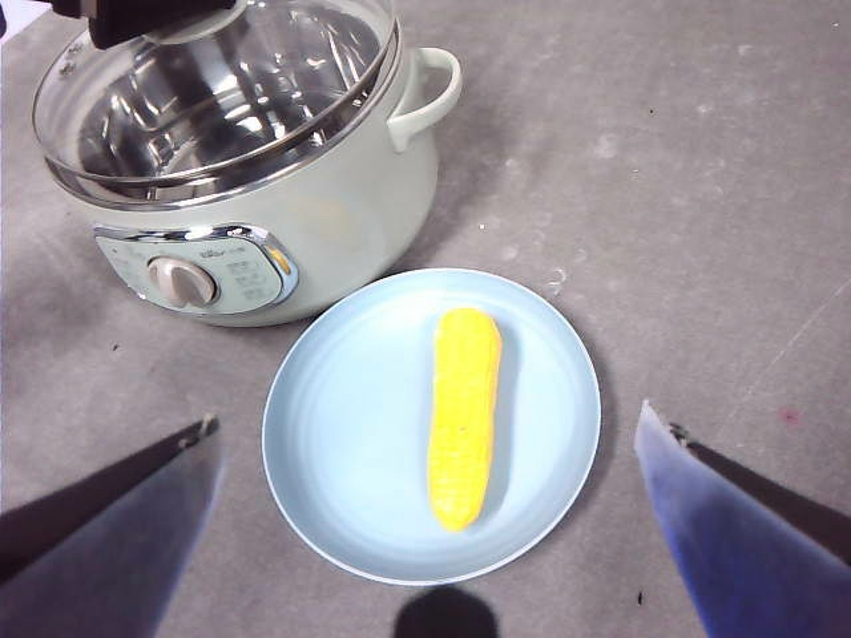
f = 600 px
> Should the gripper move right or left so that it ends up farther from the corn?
left
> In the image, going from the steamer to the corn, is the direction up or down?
down
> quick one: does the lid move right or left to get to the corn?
right
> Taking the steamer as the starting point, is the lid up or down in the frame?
up
